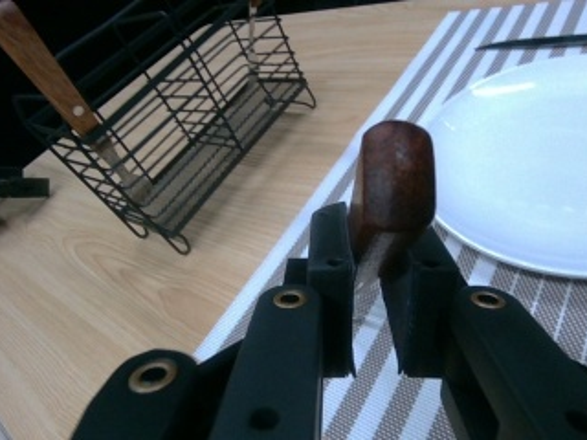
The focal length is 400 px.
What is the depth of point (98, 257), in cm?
36.8
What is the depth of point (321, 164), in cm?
34.9
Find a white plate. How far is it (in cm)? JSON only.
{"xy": [573, 140], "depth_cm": 26.8}
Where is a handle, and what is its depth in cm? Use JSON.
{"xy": [13, 37], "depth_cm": 18.4}
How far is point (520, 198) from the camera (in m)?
0.250
